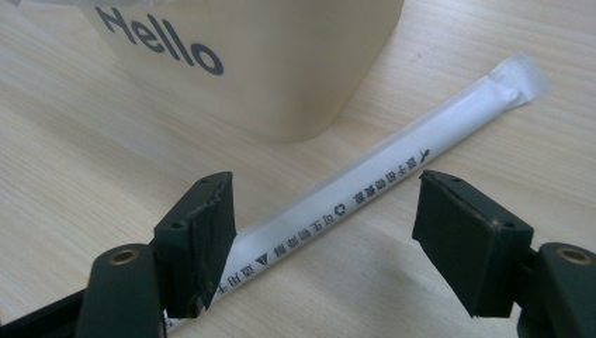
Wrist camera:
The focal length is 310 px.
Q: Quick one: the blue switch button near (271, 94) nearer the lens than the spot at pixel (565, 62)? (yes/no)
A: I don't see a blue switch button.
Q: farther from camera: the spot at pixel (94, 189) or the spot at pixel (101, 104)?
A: the spot at pixel (101, 104)
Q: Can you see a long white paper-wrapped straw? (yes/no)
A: yes
